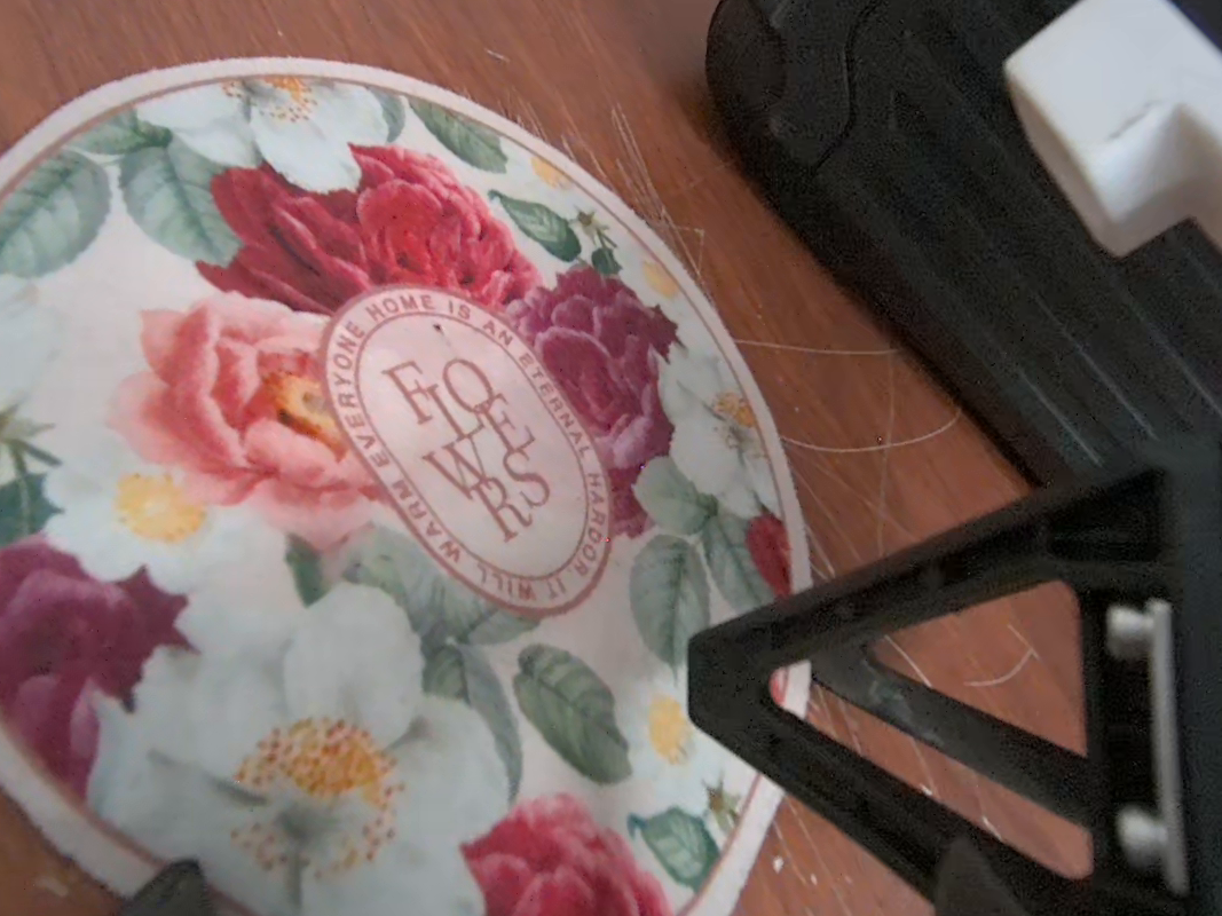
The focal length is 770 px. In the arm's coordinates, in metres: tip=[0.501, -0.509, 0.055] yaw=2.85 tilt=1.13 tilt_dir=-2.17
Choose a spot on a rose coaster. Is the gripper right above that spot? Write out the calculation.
Rose coaster: pixel (333, 491)
Where the gripper would land: (470, 892)
Offset right in the image ≈ -0.031 m
Offset up in the image ≈ 0.054 m
Image right, in the arm's axes = (cos(yaw), sin(yaw)) = (cos(2.85), sin(2.85)) = (-0.958, 0.287)
Image up, in the arm's axes = (-sin(yaw), cos(yaw)) = (-0.287, -0.958)
Move = offset right · image right + offset up · image up = -0.031 · (-0.958, 0.287) + 0.054 · (-0.287, -0.958) = (0.014, -0.061) m
Goal = tip + move = (0.501, -0.509) + (0.014, -0.061) = (0.515, -0.570) m
Distance to move = √(0.014² + (-0.061)²) = 0.063 m
Lined up (within 0.02 m)? 0.063 ≥ 0.02, so no
